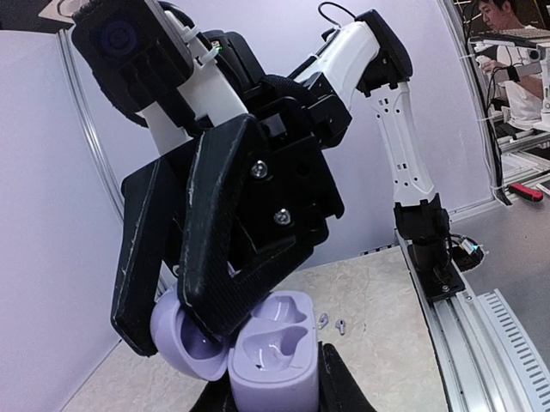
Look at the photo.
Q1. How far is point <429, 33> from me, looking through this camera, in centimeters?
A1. 56.0 cm

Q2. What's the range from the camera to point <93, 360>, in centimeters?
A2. 59.7 cm

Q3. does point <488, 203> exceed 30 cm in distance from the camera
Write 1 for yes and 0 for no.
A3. 1

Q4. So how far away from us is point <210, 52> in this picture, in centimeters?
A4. 13.1 cm

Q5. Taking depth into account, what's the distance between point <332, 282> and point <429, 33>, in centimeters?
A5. 61.0 cm

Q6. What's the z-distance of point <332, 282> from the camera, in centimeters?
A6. 62.2 cm

